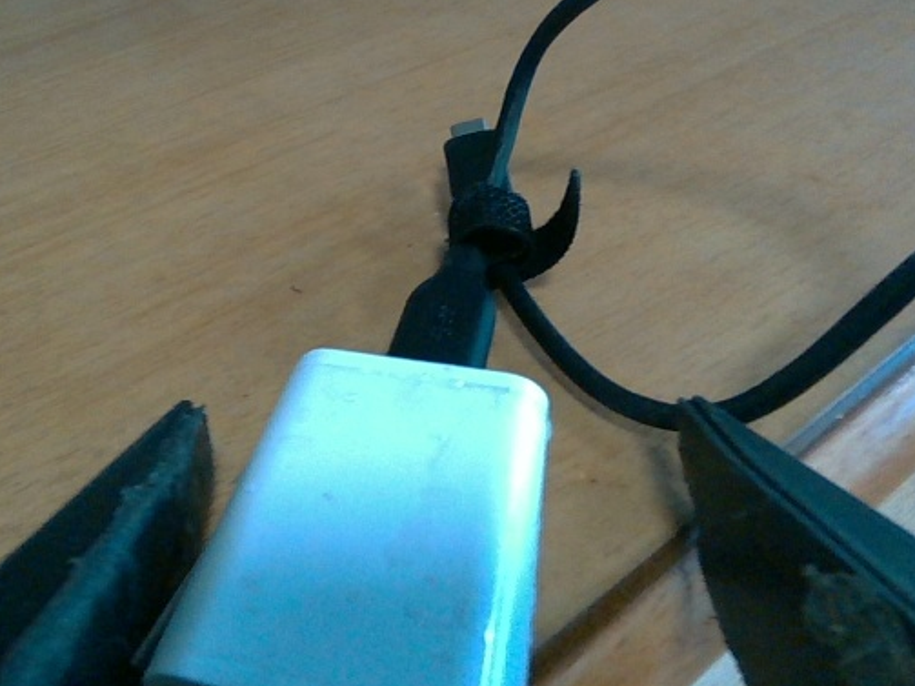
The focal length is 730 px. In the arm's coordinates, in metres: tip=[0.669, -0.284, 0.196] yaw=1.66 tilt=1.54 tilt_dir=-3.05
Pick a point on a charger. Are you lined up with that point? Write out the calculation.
Charger: pixel (373, 543)
Spot straight below the gripper: (424, 438)
Gap right in the image: about -0.006 m
Gap up in the image: about -0.022 m
Image right, in the arm's axes = (cos(yaw), sin(yaw)) = (cos(1.66), sin(1.66)) = (-0.089, 0.996)
Image up, in the arm's axes = (-sin(yaw), cos(yaw)) = (-0.996, -0.089)
Move = gap right * image right + gap up * image up = -0.006 * (-0.089, 0.996) + (-0.022) * (-0.996, -0.089) = (0.022, -0.004) m
New position = tip + move = (0.669, -0.284) + (0.022, -0.004) = (0.691, -0.288) m
Length of the move = sqrt(0.022^2 + (-0.004)^2) = 0.022 m
Lined up (within 0.02 m)? 0.022 >= 0.02, so no
